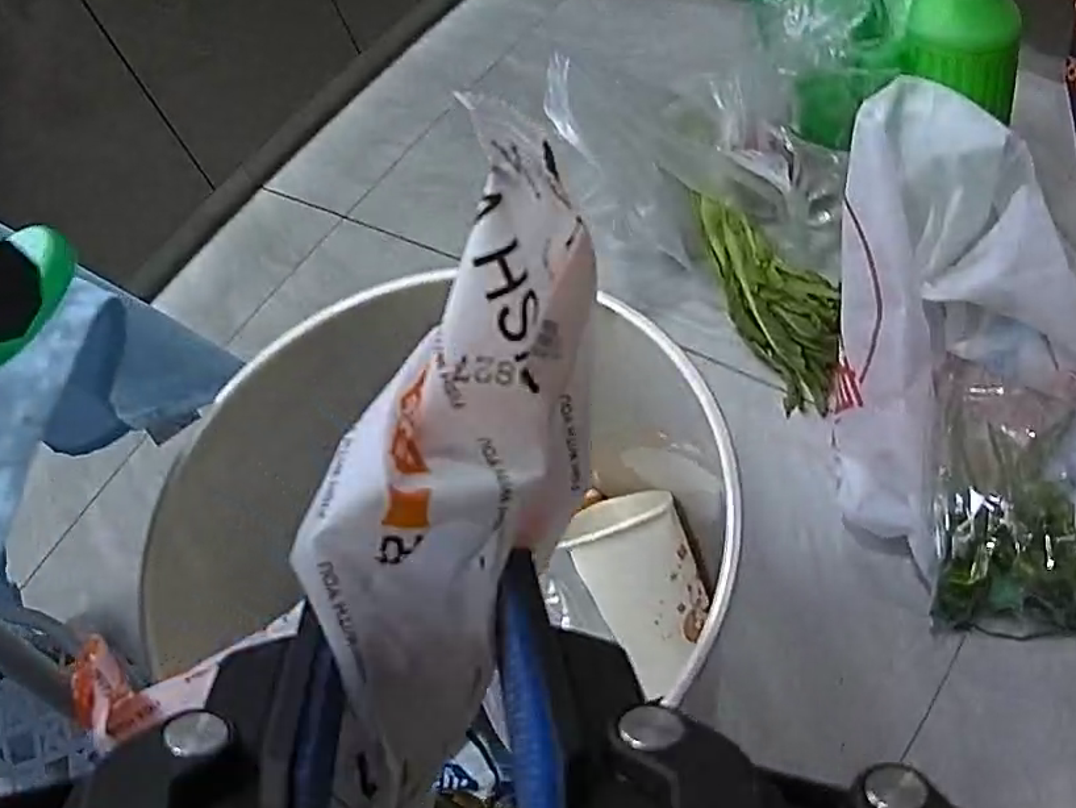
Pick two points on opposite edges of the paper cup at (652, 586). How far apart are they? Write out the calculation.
True span ≈ 4.5 cm
Endpoints: (601, 617), (696, 560)
Span in the image = √((696 − 601)² + (617 − 560)²) = 111 px
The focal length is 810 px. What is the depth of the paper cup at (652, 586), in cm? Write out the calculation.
Distance from the camera = focal length × true span ÷ span in the image = 810 × 4.5 ÷ 111 = 32.8 cm
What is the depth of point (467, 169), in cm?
108.0
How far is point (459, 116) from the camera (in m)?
1.157
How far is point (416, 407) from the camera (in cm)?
10.5
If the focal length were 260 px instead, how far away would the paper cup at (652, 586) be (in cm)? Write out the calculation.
Distance from the camera = focal length × true span ÷ span in the image = 260 × 4.5 ÷ 111 = 10.5 cm
